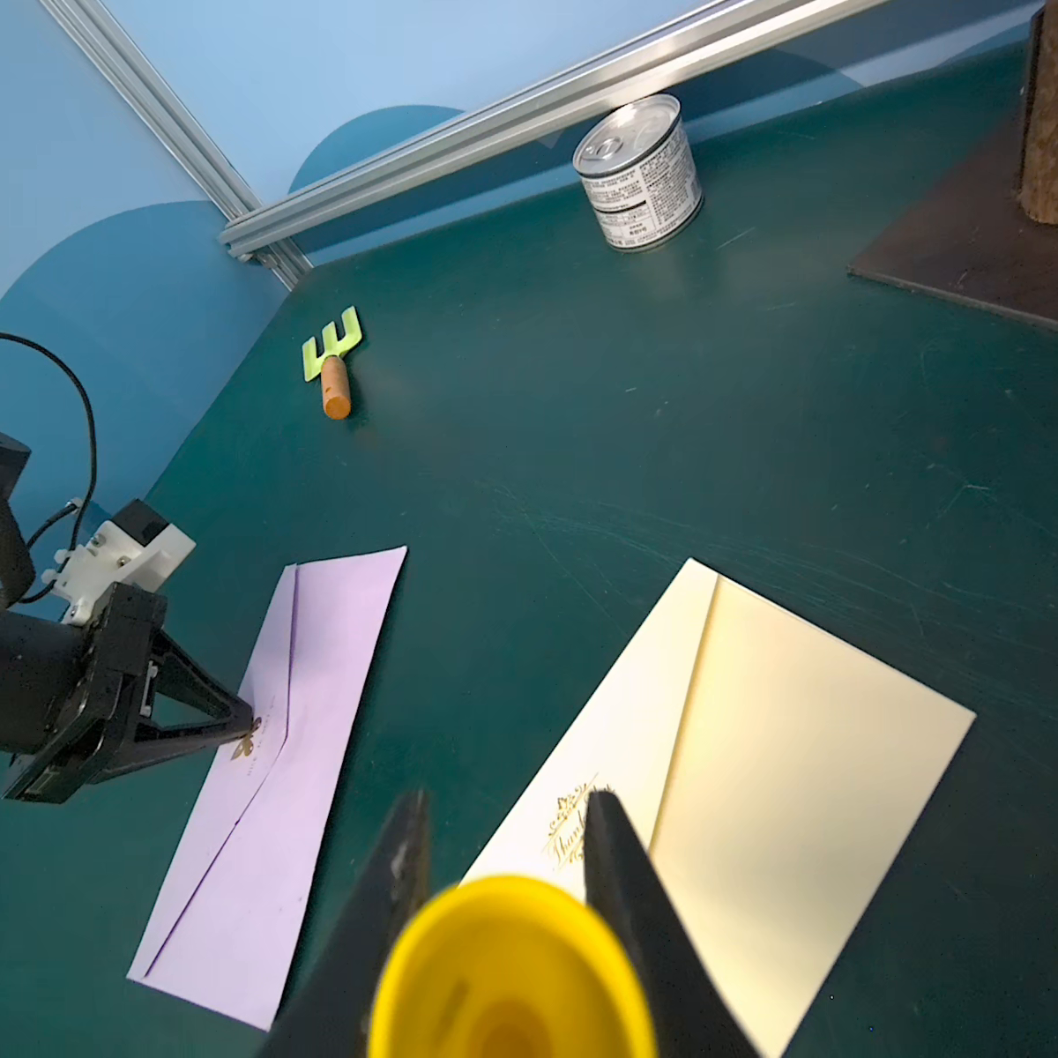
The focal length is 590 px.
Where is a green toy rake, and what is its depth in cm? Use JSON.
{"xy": [335, 361], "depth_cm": 56.7}
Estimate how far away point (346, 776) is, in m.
0.31
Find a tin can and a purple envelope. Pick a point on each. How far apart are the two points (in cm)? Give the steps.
Tin can: pixel (641, 174), depth ≈ 40.8 cm
Purple envelope: pixel (301, 734), depth ≈ 33.7 cm
Gap across the image ≈ 39.4 cm
Depth gap = 40.8 − 33.7 = 7.1 cm
Total distance = √(gap across the image² + depth gap²) = √(39.4² + 7.1²) = 40.0 cm
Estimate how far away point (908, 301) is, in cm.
30.0
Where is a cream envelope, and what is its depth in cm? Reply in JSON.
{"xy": [787, 753], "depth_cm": 21.4}
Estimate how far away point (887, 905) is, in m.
0.18
